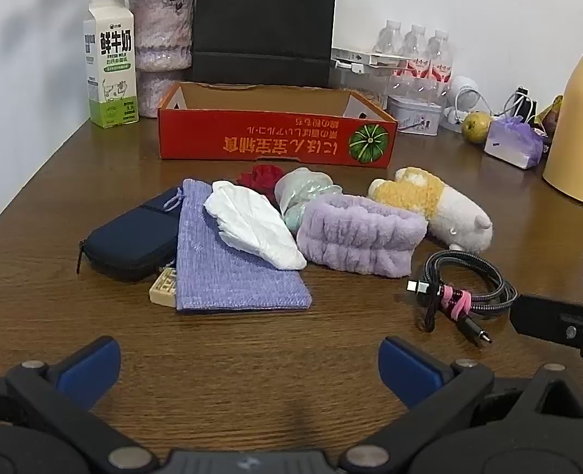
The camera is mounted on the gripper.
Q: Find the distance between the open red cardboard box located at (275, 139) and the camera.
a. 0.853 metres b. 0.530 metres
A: b
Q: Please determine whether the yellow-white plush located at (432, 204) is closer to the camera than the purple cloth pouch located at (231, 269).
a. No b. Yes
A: a
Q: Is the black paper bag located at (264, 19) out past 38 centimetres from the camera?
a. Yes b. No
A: a
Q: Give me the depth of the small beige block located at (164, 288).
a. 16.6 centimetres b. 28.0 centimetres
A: b
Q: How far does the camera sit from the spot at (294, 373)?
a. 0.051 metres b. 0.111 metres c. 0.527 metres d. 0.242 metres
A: d
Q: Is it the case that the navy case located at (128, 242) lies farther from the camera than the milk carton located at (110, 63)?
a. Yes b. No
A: b
